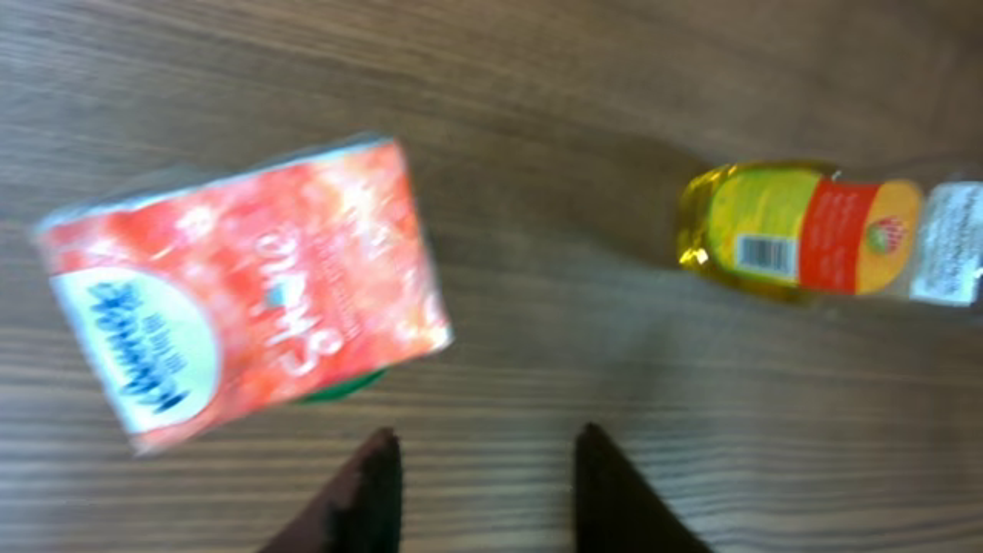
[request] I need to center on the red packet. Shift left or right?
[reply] left
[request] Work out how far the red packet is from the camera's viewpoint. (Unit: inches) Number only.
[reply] 4.0
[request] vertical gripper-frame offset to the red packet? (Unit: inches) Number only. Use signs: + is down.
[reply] -1.0
